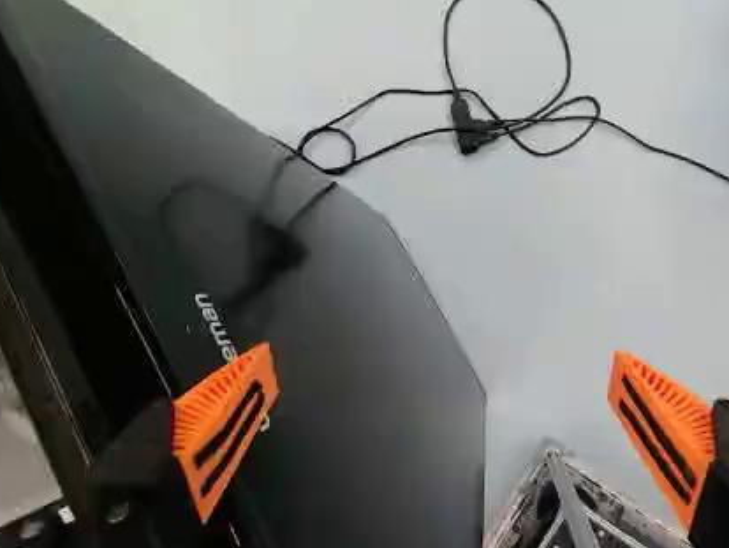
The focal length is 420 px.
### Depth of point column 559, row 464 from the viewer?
68.8 cm.

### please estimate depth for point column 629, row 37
82.6 cm.

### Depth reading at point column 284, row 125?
105.1 cm.

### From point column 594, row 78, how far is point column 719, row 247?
45.3 cm.

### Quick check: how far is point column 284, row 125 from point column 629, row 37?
81.2 cm.

